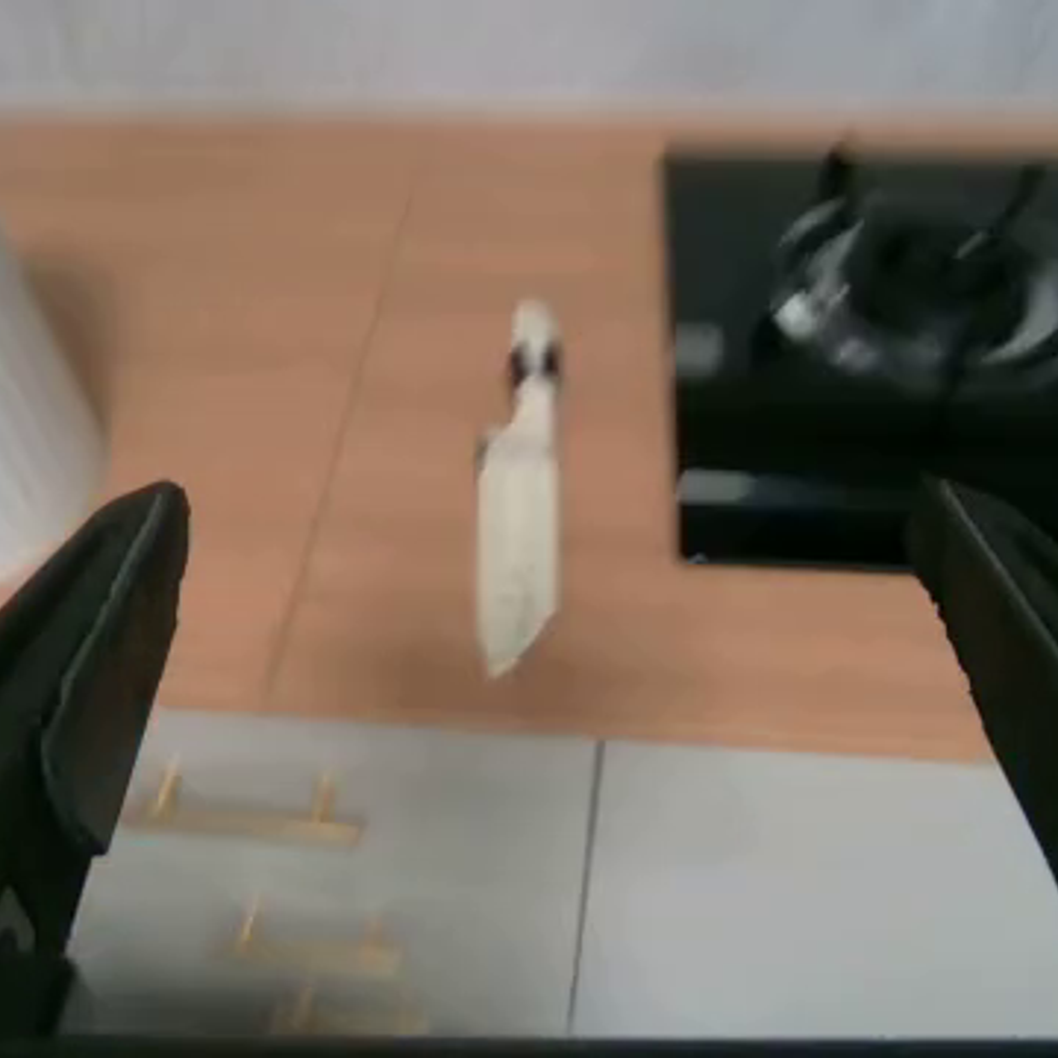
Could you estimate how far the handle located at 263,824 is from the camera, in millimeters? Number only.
412
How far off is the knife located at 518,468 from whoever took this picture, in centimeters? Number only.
50
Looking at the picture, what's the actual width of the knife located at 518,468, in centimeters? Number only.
4
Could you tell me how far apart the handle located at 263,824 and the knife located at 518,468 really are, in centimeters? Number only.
22
